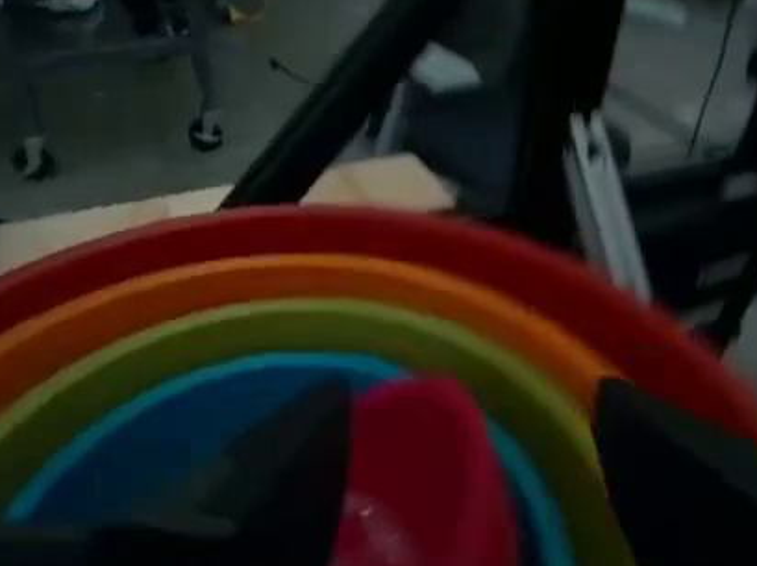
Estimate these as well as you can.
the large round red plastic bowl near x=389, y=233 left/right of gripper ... left
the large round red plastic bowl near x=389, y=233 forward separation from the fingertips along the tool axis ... 0.147 m
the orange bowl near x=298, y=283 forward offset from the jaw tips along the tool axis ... 0.129 m
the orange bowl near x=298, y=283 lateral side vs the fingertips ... left
